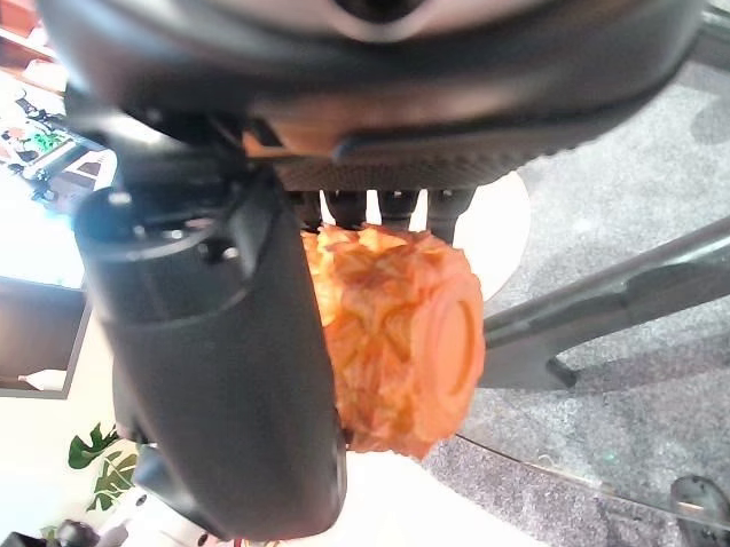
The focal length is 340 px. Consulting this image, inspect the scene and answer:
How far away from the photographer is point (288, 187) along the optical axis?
7.9 centimetres

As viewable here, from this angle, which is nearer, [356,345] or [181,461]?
[181,461]

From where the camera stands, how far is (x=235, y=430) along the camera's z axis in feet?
0.203

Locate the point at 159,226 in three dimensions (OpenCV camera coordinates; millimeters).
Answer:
(-29, -7, 49)

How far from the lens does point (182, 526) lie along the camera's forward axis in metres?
0.141

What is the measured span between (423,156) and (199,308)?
0.160 ft

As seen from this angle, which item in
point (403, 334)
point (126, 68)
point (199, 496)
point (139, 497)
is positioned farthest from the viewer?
point (139, 497)

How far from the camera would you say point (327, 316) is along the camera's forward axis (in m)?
0.103

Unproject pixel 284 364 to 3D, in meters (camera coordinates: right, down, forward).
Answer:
(-0.015, 0.017, 0.063)

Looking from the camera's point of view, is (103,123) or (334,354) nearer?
(103,123)

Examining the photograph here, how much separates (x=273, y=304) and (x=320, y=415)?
3.1 centimetres

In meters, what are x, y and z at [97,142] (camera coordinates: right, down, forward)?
(-0.040, -0.020, 0.052)

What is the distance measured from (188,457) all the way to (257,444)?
0.012 m

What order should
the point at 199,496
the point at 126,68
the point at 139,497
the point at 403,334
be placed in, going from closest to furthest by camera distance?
the point at 126,68
the point at 199,496
the point at 403,334
the point at 139,497

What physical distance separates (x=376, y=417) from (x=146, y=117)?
0.083 m

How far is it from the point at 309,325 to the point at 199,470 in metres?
0.034

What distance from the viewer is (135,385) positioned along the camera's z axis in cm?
5.8

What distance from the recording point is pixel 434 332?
0.331 feet

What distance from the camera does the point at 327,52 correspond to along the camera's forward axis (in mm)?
48

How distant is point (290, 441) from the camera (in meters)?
0.069

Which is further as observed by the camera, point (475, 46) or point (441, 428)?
point (441, 428)

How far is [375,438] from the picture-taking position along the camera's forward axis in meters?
0.095

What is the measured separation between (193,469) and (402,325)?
60 mm
